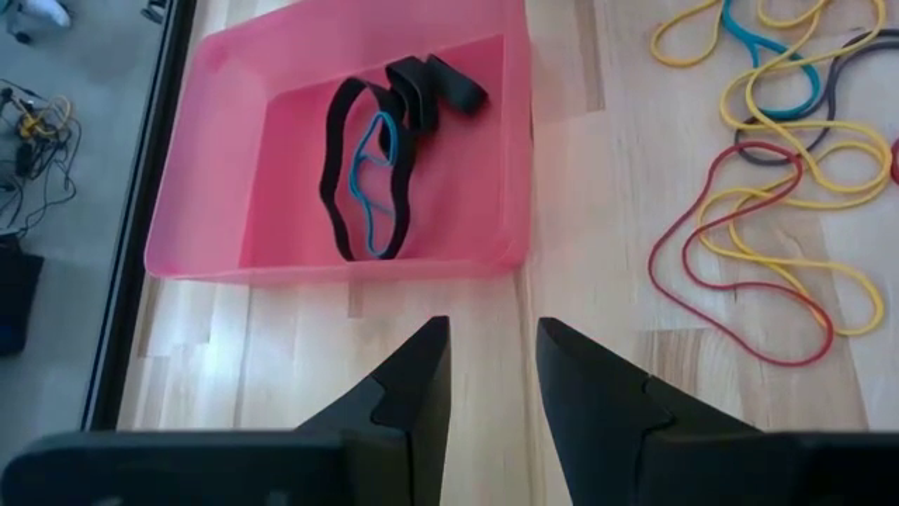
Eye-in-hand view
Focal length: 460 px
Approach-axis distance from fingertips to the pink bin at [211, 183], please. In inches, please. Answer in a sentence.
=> Along the gripper's pointing direction, the pink bin at [211, 183] lies ahead of the fingertips by 9.6 inches.
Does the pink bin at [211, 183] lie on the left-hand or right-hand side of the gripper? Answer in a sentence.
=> The pink bin at [211, 183] is positioned to the gripper's left.
